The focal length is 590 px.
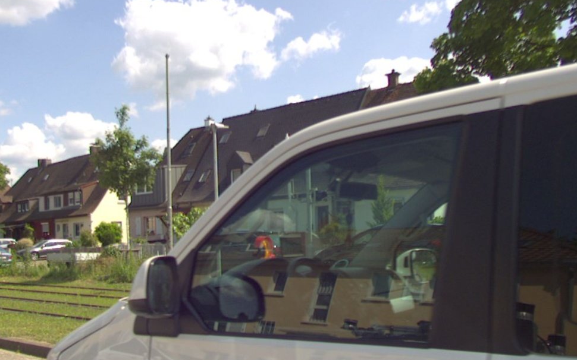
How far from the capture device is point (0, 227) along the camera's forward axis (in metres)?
57.9

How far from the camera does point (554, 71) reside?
1546 millimetres

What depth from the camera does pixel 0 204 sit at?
59.8 meters

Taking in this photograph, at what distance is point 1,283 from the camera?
22.6 metres

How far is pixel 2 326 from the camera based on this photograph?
31.1ft

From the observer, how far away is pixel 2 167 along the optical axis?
36495 mm
